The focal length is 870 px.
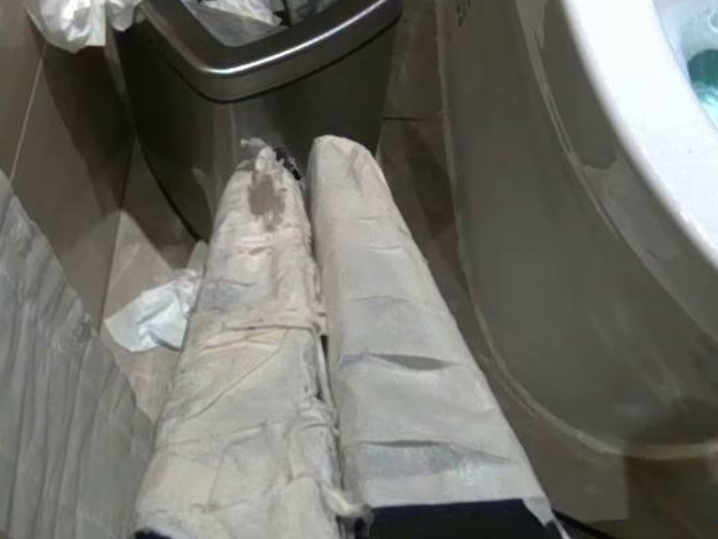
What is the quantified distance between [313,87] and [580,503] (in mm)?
434

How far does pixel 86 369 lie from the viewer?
1.273 ft

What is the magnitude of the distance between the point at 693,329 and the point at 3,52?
42.7cm

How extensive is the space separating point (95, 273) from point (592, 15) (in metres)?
0.521

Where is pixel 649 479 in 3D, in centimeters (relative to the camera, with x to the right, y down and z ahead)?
(24.9, 18.2, 82.4)

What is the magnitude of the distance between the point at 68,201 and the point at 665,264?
46.7 centimetres

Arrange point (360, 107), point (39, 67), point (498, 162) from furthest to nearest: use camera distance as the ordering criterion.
point (498, 162) → point (360, 107) → point (39, 67)

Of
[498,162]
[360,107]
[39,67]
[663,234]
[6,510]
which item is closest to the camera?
[6,510]

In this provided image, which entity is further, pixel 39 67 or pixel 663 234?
pixel 39 67

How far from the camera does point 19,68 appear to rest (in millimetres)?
561

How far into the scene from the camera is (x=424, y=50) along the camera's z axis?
1.025 meters

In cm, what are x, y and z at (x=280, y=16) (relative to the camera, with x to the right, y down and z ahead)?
(-7.1, -22.9, 78.1)

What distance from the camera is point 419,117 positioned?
97.3 centimetres

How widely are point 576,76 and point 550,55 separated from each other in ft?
0.102

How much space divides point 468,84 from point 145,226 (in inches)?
13.89

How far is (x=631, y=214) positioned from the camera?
432 mm

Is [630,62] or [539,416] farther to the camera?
[539,416]

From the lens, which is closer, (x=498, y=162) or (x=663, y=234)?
(x=663, y=234)

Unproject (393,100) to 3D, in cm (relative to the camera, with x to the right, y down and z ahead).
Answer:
(3.6, -18.8, 97.9)

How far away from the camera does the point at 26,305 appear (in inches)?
12.50

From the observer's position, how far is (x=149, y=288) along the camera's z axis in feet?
2.763

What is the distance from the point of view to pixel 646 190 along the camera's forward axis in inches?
16.28

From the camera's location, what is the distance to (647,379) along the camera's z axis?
71.5 centimetres
